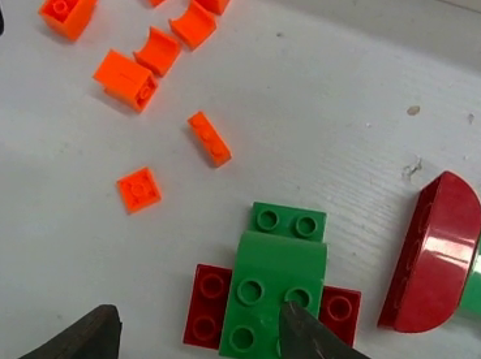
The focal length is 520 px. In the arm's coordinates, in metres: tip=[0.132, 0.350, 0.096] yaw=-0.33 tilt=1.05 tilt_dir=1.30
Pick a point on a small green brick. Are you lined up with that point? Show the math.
Small green brick: pixel (279, 269)
Going straight down, the gripper lands at: (214, 319)
Gap right in the picture ~ 0.025 m
Gap up in the picture ~ 0.015 m
Picture right, in the arm's axes = (cos(yaw), sin(yaw)) = (cos(-0.33), sin(-0.33)) = (0.946, -0.324)
Picture up, in the arm's axes = (-sin(yaw), cos(yaw)) = (0.324, 0.946)
Move = gap right * picture right + gap up * picture up = 0.025 * (0.946, -0.324) + 0.015 * (0.324, 0.946) = (0.029, 0.006) m
Goal = tip + move = (0.132, 0.350) + (0.029, 0.006) = (0.161, 0.356) m
Distance to move = sqrt(0.029**2 + 0.006**2) = 0.030 m
Lined up (within 0.02 m)? 0.030 >= 0.02, so no
